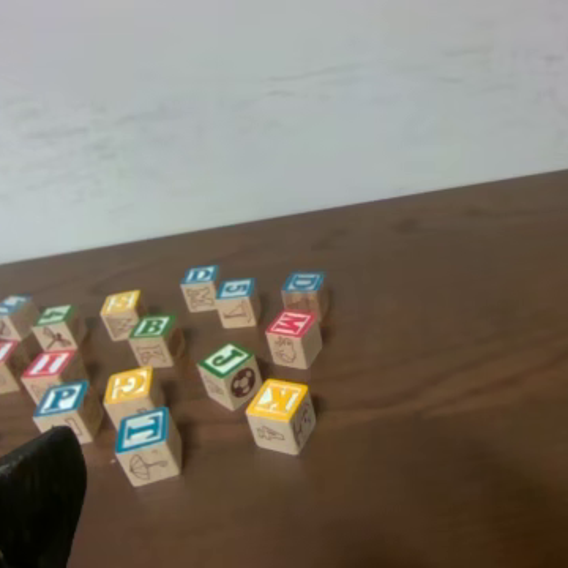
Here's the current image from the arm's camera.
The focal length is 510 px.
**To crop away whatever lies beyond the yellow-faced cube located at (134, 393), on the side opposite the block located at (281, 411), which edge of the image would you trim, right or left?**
left

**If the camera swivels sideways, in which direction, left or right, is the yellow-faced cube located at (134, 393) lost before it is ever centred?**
right

